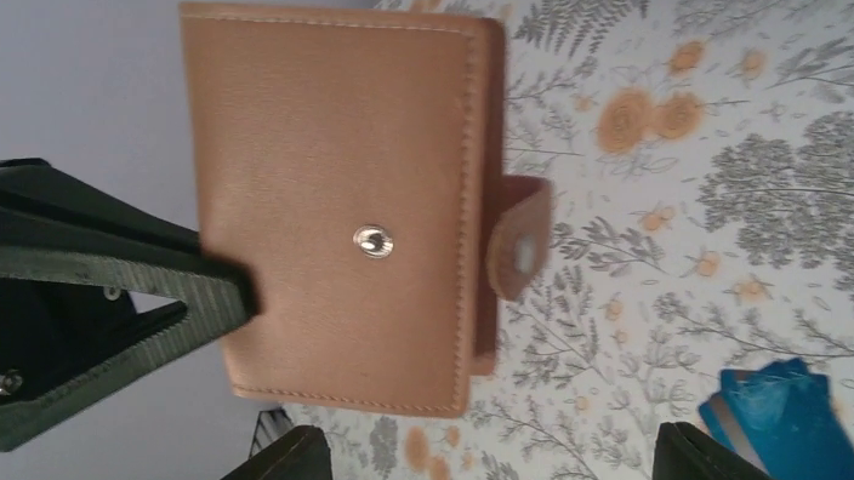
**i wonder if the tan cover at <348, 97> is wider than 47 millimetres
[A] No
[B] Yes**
B

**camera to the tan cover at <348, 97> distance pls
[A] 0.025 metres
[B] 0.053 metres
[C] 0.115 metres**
C

